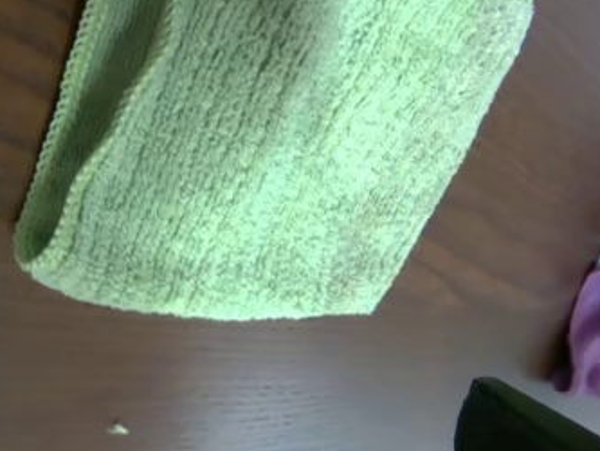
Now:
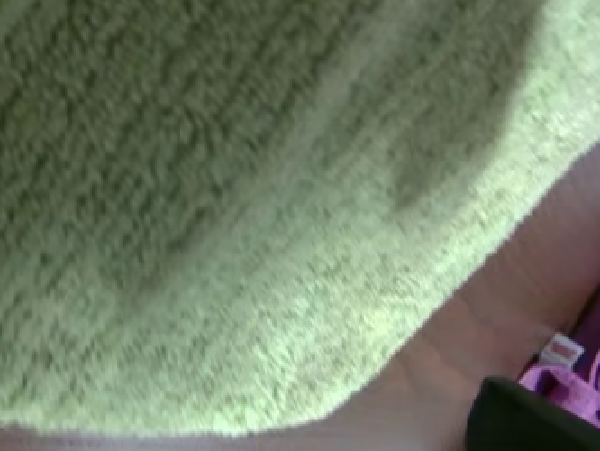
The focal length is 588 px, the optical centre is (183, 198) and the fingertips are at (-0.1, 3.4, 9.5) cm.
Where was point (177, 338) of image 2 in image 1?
[246, 257]
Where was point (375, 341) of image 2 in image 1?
[386, 250]
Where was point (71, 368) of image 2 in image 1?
[193, 278]
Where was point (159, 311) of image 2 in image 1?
[232, 242]
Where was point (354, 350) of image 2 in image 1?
[370, 257]
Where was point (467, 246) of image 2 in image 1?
[427, 173]
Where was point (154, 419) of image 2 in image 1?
[244, 307]
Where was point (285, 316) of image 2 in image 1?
[311, 239]
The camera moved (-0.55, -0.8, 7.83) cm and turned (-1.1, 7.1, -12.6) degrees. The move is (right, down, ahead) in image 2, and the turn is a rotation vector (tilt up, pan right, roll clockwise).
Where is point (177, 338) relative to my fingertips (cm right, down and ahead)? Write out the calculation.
In image 1: (246, 257)
Lens distortion: small
Corrected for the turn = (246, 257) rotated by (1.1, -7.1, 12.6) degrees = (160, 250)
Disparity in y = 250 − 338 = -88 px
Pixels from centre = 250 − 198 = 52 px
Depth = (focal length × move down − pixels from centre × move ahead) / disparity = (588 × (-0.8) − 52 × 7.83) / (-88) = (-470.4 − 407.16) / (-88) = -877.56 / (-88) = 10.0 cm
Right of the camera = (x − centre x) × depth / focal length = (177 − 183) × 10.0 / 588 = -0.1 cm
Down from the camera = (y − centre y) × depth / focal length = (338 − 198) × 10.0 / 588 = 2.4 cm
Offset = (right, down, depth) − fingertips = (-0.1, 2.4, 10.0) − (-0.1, 3.4, 9.5) = (0.0, -1.0, 0.5) cm
Between the fingers? maybe
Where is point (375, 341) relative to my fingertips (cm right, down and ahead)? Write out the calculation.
In image 1: (386, 250)
Lens distortion: small
Corrected for the turn = (386, 250) rotated by (1.1, -7.1, 12.6) degrees = (293, 271)
Disparity in x = 293 − 375 = -82 px
Pixels from centre = 293 − 183 = 110 px
Depth = (focal length × move right − pixels from centre × move ahead) / disparity = (588 × (-0.55) − 110 × 7.83) / (-82) = (-323.4 − 861.3) / (-82) = -1184.7 / (-82) = 14.4 cm
Right of the camera = (x − centre x) × depth / focal length = (375 − 183) × 14.4 / 588 = 4.7 cm
Down from the camera = (y − centre y) × depth / focal length = (341 − 198) × 14.4 / 588 = 3.5 cm
Offset = (right, down, depth) − fingertips = (4.7, 3.5, 14.4) − (-0.1, 3.4, 9.5) = (4.8, 0.1, 4.9) cm
Between the fingers? no
